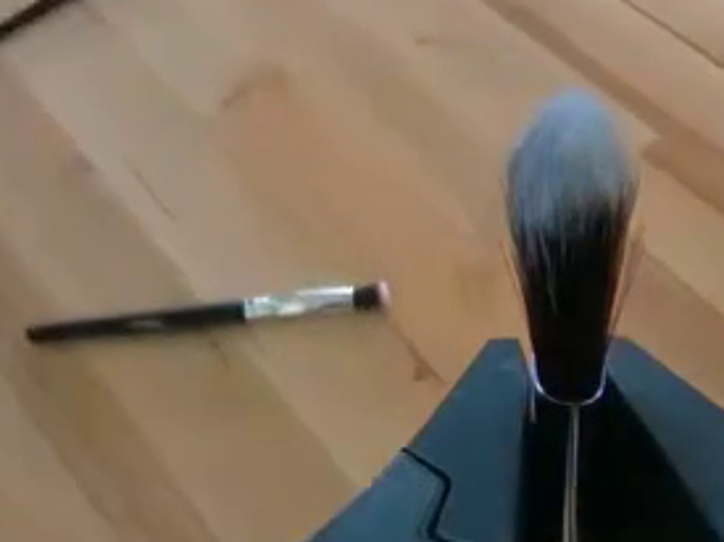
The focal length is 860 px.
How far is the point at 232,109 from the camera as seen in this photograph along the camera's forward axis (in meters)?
0.382

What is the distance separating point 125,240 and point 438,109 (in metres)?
0.138

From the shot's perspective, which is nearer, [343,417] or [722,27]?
[343,417]

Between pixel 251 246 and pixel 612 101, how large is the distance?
0.519ft

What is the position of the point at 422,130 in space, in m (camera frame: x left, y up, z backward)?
(-0.026, 0.059, -0.357)

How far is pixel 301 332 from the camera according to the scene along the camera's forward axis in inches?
12.80

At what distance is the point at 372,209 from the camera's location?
344 mm

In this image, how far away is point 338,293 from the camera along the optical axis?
0.327 metres

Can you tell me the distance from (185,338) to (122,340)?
2.4 cm

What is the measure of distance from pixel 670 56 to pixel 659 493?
1.040ft

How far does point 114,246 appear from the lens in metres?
0.360

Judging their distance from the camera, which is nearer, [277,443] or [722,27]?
[277,443]

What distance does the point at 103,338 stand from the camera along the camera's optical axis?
341 millimetres

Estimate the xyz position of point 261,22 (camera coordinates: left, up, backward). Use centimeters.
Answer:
(4.5, 11.5, -40.4)

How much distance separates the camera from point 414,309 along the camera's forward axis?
0.320 meters

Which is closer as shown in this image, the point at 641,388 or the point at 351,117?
the point at 641,388

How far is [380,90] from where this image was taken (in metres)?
0.372

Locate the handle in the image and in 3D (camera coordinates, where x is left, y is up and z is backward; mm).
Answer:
[569, 382], at (-21, -11, -86)
